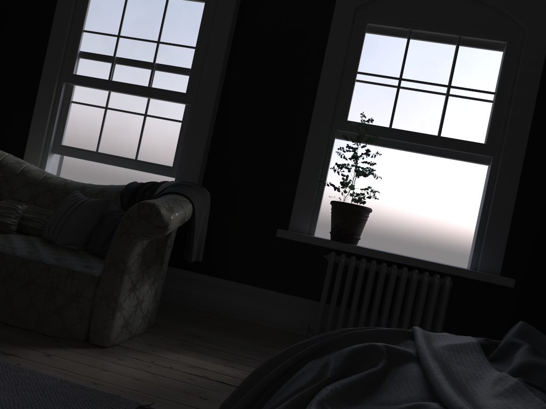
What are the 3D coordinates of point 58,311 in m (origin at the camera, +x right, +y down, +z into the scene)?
(-1.33, 0.61, 2.95)

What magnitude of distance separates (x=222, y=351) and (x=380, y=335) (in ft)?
6.34

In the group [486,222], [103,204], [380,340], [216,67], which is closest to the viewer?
[380,340]

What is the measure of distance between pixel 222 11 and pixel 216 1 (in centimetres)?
14

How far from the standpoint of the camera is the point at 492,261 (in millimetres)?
4000

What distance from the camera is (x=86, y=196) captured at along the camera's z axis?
13.3 ft

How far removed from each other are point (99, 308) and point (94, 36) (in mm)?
3082

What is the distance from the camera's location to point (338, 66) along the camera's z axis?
4.28 meters

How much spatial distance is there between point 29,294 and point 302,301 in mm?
2291

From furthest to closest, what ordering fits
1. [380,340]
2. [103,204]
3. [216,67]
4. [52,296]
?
1. [216,67]
2. [103,204]
3. [52,296]
4. [380,340]

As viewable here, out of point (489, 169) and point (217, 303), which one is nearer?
point (489, 169)

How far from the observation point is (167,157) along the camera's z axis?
462 centimetres

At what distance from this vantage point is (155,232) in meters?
2.87

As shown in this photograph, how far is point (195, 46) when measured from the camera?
14.9 feet

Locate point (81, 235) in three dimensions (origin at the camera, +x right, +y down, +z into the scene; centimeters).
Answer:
(-145, 16, 359)

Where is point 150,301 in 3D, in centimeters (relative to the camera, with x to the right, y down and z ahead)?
(-87, 62, 335)

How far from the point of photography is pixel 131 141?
4.69m

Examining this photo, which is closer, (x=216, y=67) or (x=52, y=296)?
(x=52, y=296)

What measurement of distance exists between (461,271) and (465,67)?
5.87 feet

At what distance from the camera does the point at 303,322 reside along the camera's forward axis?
14.2ft

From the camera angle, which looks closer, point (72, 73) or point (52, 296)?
point (52, 296)

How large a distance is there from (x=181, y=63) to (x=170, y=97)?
0.35 meters

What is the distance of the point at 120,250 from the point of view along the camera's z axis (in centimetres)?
290
